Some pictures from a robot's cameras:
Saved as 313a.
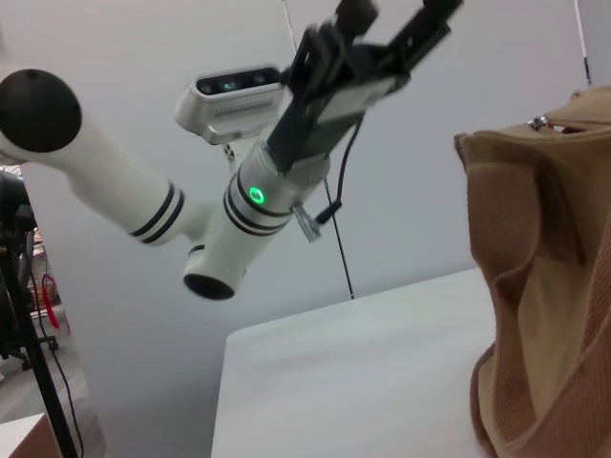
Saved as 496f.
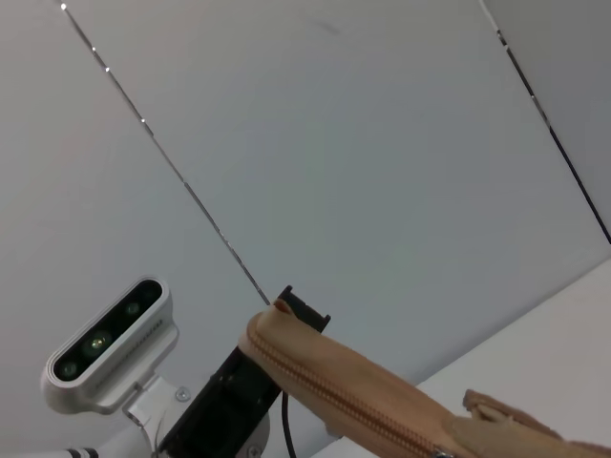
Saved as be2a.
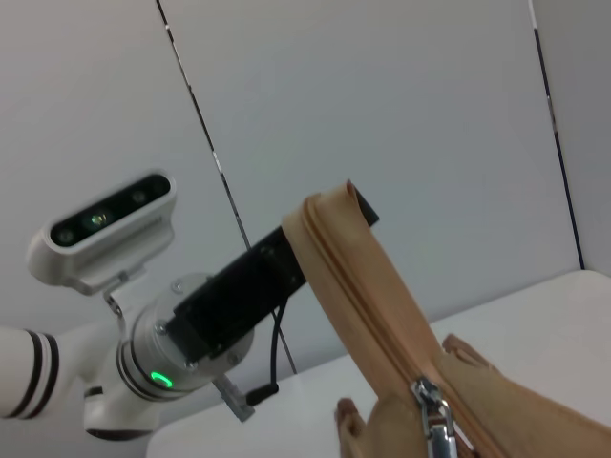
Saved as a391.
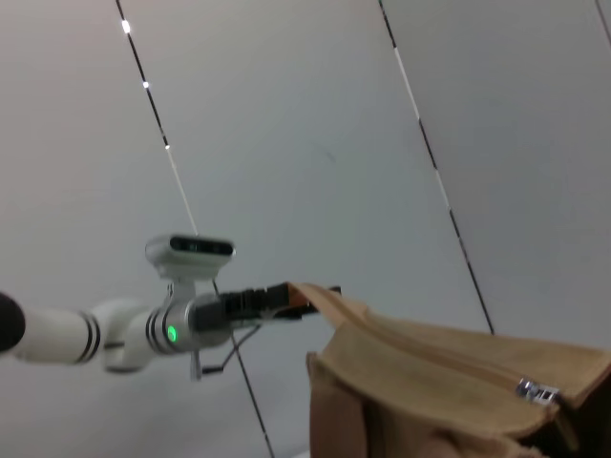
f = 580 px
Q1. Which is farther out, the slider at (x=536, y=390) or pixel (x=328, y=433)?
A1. pixel (x=328, y=433)

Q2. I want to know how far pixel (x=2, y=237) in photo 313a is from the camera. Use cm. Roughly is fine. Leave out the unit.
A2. 168

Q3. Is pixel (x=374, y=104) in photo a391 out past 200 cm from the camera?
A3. No.

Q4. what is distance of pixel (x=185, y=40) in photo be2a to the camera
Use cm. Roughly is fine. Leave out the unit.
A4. 62

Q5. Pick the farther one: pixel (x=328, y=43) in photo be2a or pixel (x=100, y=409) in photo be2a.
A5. pixel (x=328, y=43) in photo be2a

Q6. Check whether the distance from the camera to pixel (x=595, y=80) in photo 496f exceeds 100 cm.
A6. No.

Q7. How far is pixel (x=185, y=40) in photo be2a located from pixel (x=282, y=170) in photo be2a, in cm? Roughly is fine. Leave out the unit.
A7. 17

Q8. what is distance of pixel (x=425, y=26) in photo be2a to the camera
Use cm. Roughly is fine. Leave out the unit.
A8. 65

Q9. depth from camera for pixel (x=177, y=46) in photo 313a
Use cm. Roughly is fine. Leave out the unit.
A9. 78

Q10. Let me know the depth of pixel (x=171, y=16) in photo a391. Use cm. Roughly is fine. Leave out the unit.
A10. 88

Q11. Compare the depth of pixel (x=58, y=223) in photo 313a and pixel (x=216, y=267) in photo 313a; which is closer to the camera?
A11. pixel (x=216, y=267) in photo 313a

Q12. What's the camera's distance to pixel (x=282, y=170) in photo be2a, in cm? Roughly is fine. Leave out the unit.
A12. 67

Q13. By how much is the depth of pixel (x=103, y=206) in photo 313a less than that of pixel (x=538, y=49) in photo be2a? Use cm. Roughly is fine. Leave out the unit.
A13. 15

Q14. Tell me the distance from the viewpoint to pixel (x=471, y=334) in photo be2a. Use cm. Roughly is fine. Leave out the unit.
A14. 67

